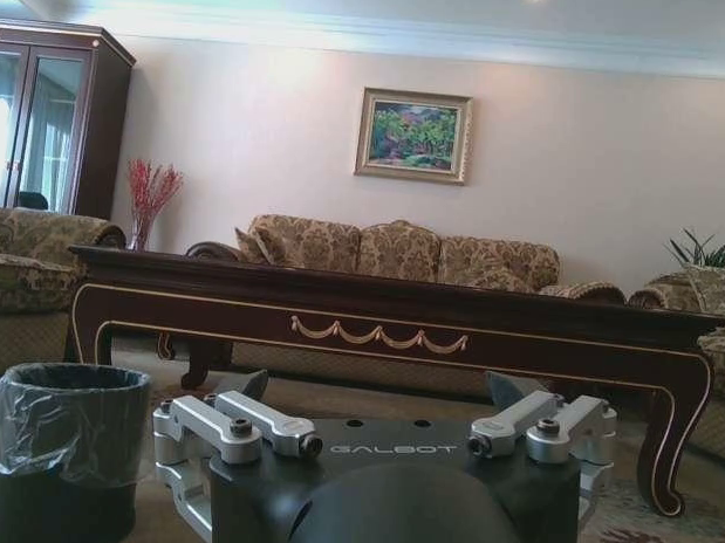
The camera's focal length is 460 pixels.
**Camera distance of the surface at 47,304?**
The surface at 47,304 sits about 5.4 ft away.

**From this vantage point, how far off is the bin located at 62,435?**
2.2 ft or so.

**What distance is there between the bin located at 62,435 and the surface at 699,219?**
Close to 12.5 ft.

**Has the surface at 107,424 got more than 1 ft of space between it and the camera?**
yes

